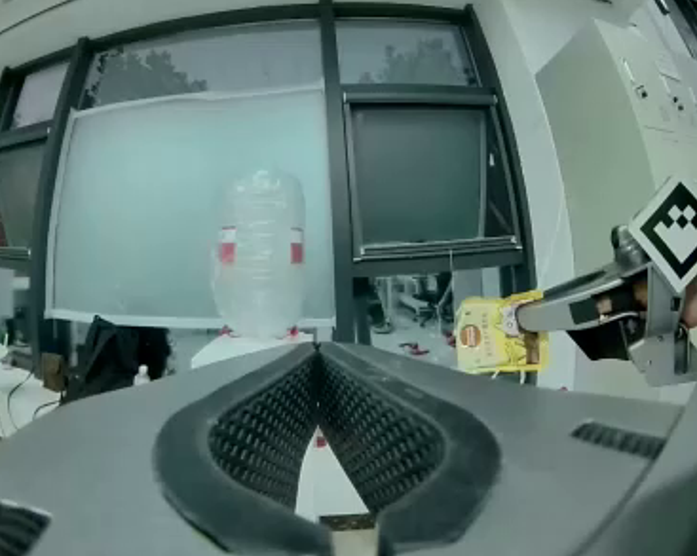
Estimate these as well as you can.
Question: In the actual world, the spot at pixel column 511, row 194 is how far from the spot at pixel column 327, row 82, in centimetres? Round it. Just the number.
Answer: 115

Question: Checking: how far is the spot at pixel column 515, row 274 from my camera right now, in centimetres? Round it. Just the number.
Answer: 151

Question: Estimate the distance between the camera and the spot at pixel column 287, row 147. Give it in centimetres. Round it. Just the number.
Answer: 135

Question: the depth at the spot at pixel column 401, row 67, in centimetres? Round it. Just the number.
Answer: 144

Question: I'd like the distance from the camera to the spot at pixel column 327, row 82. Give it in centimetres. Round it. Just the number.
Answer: 126

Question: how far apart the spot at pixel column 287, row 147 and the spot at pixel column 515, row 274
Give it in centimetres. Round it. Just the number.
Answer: 142

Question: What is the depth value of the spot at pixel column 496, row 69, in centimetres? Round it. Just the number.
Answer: 133

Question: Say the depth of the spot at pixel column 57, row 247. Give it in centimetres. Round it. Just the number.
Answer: 125

